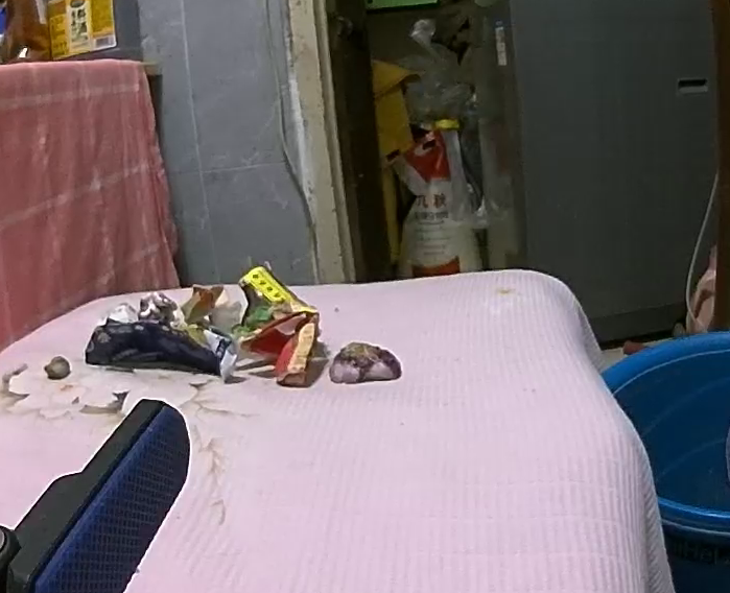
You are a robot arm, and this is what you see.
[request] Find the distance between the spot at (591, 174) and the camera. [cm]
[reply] 125 centimetres.
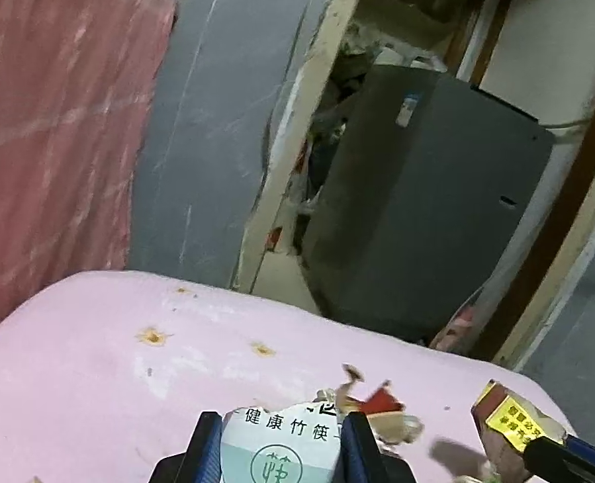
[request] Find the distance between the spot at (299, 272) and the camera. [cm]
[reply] 157 centimetres.
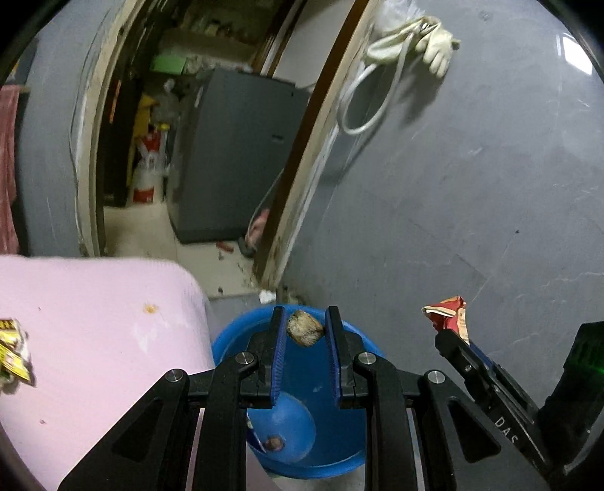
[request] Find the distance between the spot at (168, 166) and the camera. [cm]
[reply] 124 centimetres.
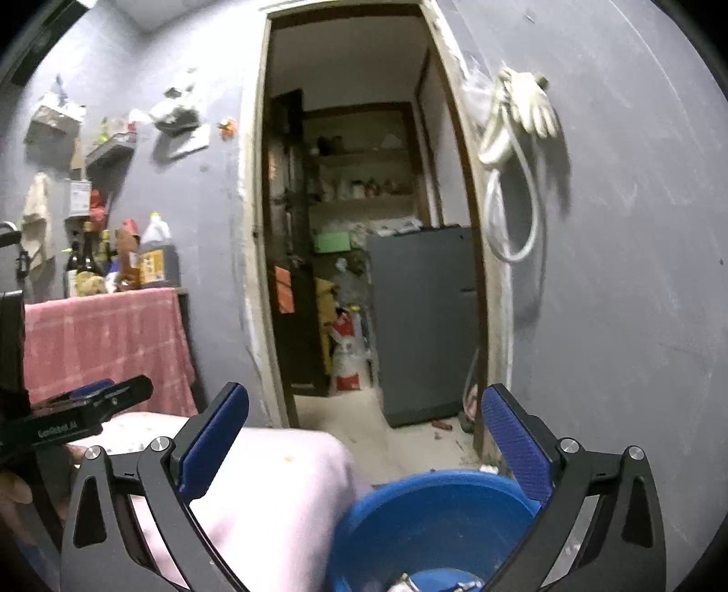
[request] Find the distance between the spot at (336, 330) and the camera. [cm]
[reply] 169 centimetres.
